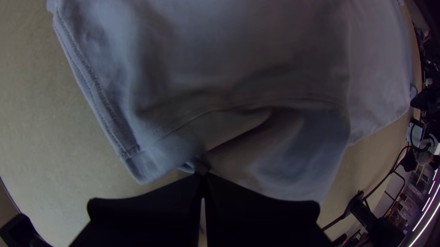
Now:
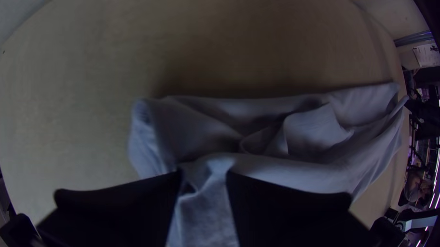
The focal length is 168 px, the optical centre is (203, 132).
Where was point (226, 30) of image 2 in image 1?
out of view
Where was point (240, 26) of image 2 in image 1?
out of view
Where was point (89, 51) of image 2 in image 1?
out of view
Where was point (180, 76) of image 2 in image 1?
out of view
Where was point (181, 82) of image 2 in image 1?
out of view
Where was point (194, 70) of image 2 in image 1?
out of view
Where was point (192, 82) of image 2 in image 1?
out of view
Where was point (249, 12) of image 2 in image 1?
out of view
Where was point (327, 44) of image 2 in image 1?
out of view
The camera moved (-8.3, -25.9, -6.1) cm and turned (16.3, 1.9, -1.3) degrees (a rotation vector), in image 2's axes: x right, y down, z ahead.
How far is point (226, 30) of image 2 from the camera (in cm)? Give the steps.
Match in image 1: out of view, so can't triangulate
Depth ≈ 14.3 cm
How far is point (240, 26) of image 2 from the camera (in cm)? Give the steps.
Match in image 1: out of view, so can't triangulate
Depth ≈ 14.5 cm
